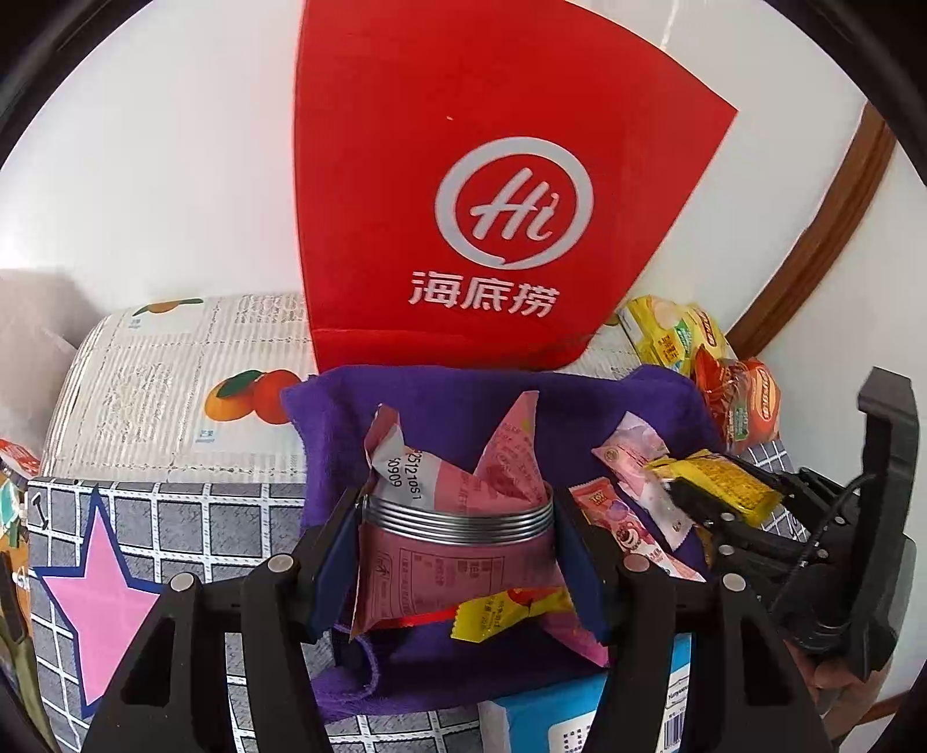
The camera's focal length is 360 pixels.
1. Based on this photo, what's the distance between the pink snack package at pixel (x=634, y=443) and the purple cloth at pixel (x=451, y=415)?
15.5cm.
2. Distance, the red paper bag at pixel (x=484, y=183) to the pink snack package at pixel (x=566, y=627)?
22.7cm.
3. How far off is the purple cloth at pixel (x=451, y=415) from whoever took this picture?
24.8cm.
